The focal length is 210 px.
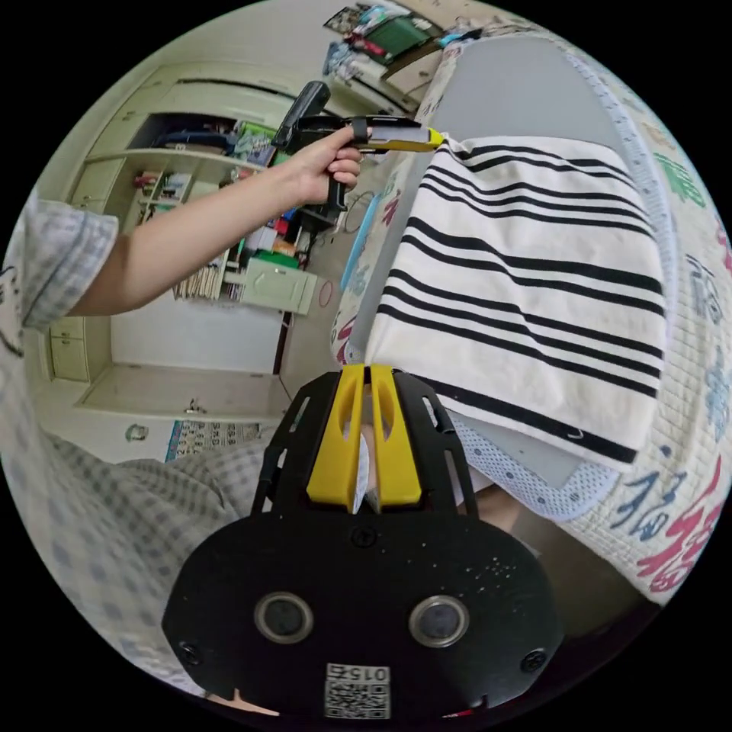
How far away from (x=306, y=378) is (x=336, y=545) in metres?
1.944

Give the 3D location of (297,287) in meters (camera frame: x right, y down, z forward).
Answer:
(-0.657, -0.788, 1.860)

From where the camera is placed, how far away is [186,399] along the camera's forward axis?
5.216ft

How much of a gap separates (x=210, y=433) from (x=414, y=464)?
181.5 centimetres

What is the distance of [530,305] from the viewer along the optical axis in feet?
0.528

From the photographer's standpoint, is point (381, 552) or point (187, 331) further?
point (187, 331)

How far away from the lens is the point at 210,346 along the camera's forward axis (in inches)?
84.86

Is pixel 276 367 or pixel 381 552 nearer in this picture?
pixel 381 552

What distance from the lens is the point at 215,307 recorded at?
2.021m

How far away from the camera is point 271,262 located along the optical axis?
1.644 meters

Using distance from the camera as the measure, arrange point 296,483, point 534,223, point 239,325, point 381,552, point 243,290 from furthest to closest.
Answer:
point 239,325 → point 243,290 → point 534,223 → point 296,483 → point 381,552

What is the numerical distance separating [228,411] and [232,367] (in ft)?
3.050

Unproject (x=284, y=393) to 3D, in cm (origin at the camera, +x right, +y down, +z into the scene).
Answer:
(-94.2, 24.9, 229.7)

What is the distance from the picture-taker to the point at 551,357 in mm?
144

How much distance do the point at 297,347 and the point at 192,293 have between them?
45.43 inches

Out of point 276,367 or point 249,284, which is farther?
point 276,367

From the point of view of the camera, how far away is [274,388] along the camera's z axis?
2367 millimetres

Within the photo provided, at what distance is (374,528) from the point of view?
0.152ft

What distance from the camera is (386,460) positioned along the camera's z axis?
7.0 cm

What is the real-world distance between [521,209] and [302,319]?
2196 millimetres

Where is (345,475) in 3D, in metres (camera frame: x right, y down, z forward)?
(-0.007, 0.034, 0.065)

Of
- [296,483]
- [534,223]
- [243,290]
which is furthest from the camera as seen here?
[243,290]

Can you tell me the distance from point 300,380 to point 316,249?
4.534ft
